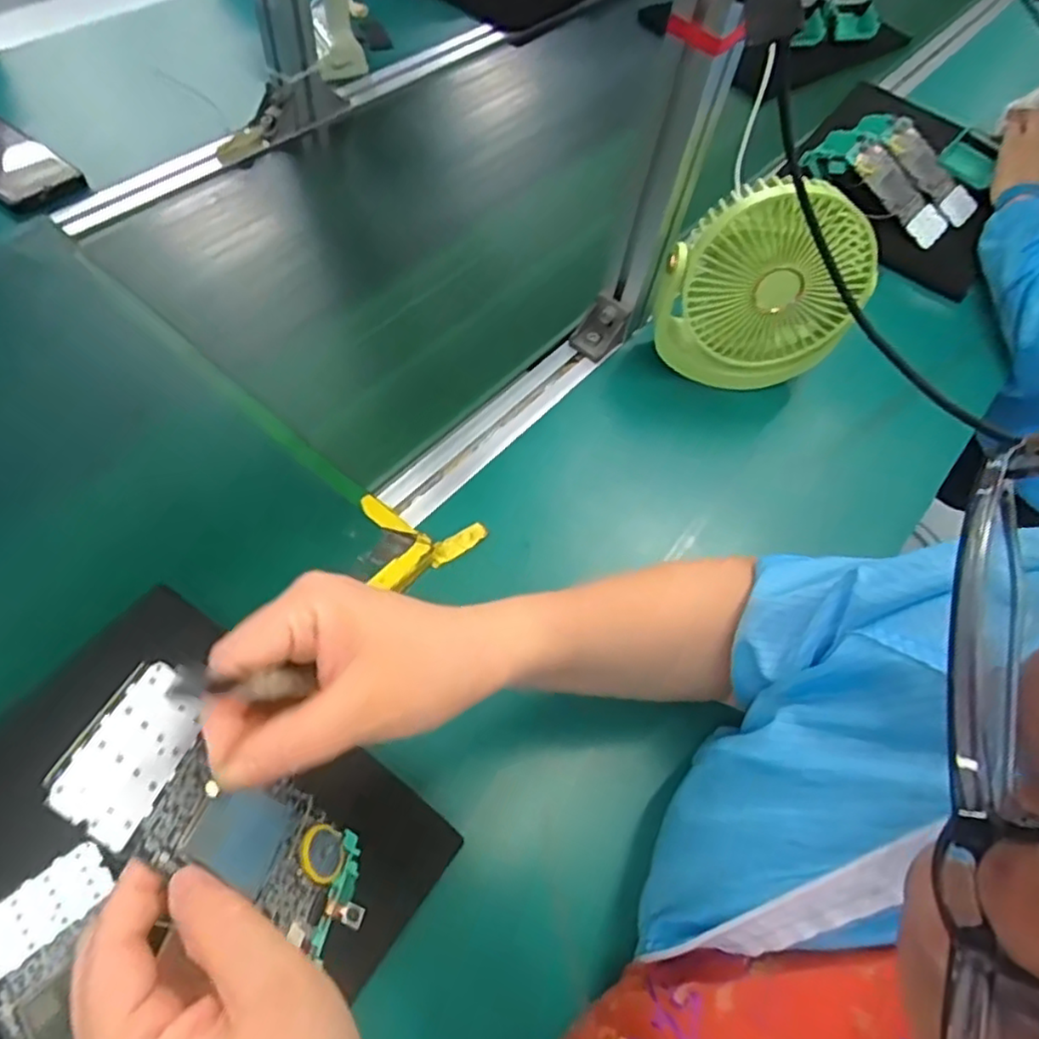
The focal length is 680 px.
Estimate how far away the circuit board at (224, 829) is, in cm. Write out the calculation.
Edges: (94, 715), (355, 929)
Actual size ≈ 13.8 cm
Apparent size = √((355 − 94)² + (929 − 715)²) = 338 px
Distance = focal length × actual size / apparent size = 680 × 13.8 / 338 = 27.8 cm
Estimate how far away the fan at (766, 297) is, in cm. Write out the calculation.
Edges: (659, 282), (877, 282)
Actual size ≈ 18.1 cm
Apparent size = 877 − 659 = 218 px
Distance = focal length × actual size / apparent size = 680 × 18.1 / 218 = 56.5 cm
